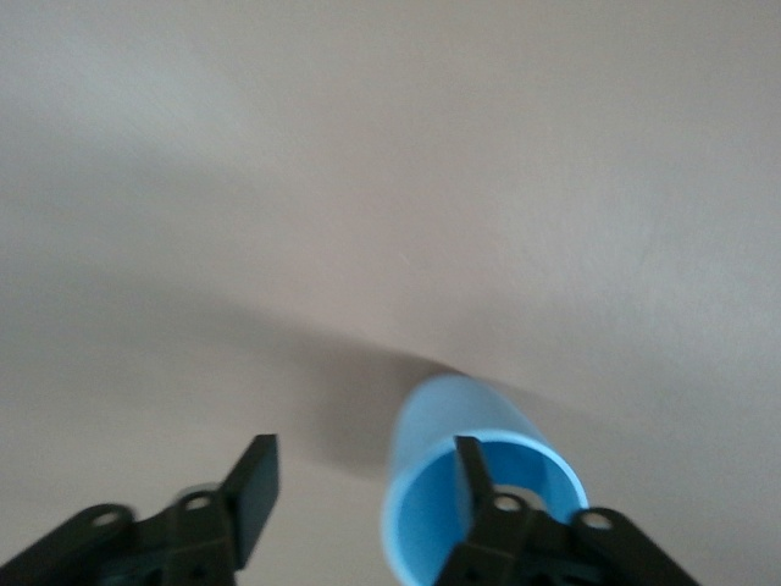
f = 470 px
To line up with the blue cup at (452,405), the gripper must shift right.
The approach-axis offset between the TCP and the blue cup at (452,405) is 1.7 in.
